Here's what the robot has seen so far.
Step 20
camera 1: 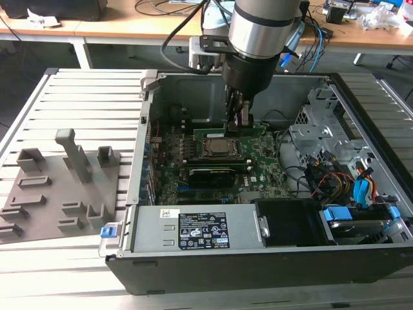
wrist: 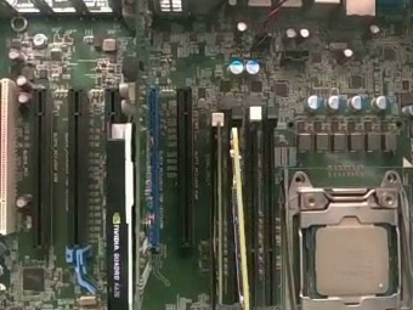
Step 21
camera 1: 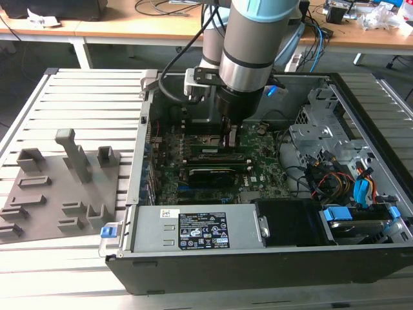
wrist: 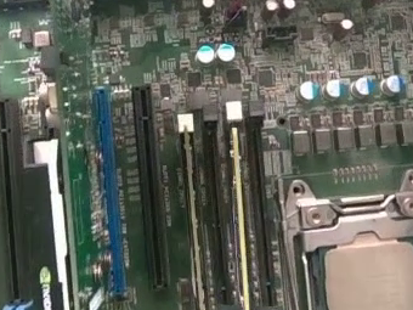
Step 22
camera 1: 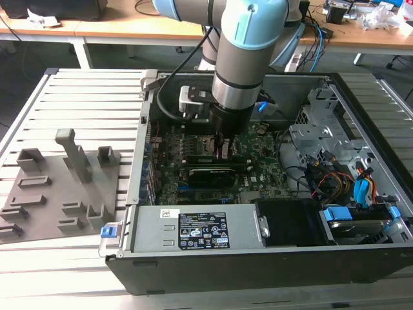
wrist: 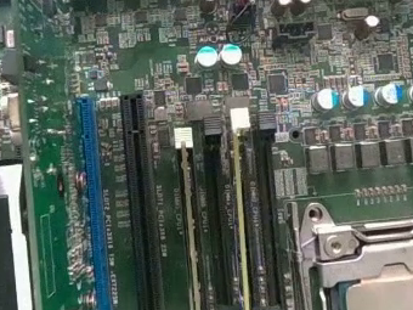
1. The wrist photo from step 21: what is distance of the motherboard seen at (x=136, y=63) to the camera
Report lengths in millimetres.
~224 mm.
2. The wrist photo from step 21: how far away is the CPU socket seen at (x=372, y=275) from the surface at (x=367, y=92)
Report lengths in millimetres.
~84 mm.
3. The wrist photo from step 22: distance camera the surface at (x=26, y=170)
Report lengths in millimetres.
~119 mm.
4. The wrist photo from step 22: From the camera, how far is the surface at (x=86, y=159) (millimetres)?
~180 mm.
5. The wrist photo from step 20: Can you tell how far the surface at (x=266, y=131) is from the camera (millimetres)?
~281 mm.
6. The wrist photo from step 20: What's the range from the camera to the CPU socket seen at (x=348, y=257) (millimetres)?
~278 mm.
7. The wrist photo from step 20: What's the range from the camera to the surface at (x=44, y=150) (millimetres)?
~275 mm.
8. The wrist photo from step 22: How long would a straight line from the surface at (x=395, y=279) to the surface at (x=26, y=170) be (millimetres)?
~144 mm.
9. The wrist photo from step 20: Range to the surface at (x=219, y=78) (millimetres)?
~286 mm.
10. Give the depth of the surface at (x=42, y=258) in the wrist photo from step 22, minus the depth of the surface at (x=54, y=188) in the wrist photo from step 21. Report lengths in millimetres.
-29 mm.
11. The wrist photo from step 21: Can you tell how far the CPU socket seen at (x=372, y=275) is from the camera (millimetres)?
~218 mm.
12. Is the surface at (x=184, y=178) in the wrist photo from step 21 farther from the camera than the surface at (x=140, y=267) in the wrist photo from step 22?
Yes.
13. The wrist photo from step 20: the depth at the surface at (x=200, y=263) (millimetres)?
~282 mm.
